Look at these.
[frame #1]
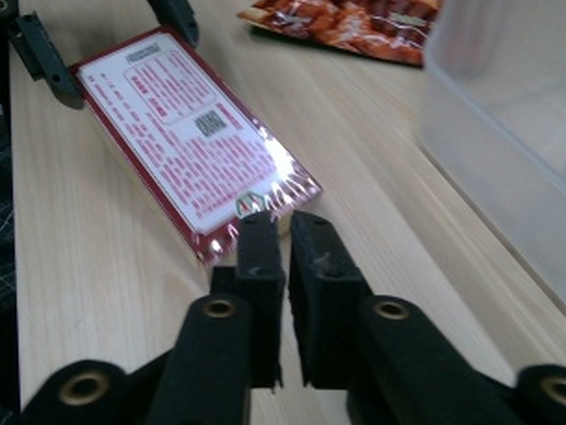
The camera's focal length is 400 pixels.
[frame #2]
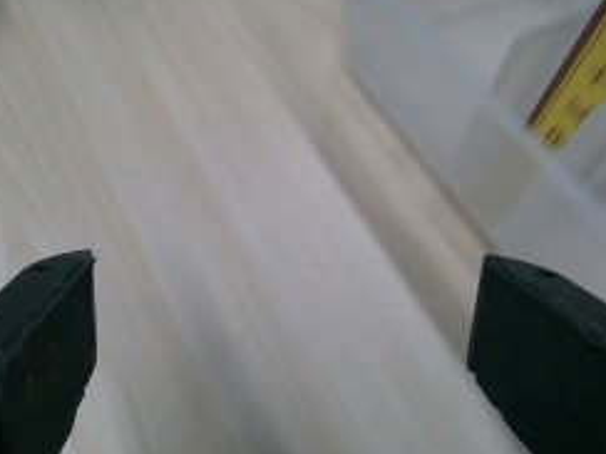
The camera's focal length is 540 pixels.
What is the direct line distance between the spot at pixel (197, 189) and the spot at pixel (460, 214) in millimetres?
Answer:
about 90 mm
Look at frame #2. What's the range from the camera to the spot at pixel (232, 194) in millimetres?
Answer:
about 188 mm
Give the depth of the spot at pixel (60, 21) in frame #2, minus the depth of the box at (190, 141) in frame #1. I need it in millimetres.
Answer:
57 mm
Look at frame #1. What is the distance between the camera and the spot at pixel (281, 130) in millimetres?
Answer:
about 231 mm
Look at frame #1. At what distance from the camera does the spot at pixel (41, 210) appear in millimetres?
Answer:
about 202 mm
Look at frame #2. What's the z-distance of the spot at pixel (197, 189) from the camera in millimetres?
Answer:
about 188 mm
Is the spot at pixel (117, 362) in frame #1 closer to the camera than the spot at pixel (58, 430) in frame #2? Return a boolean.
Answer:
false
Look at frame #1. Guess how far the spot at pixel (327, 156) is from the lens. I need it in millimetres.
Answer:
about 217 mm
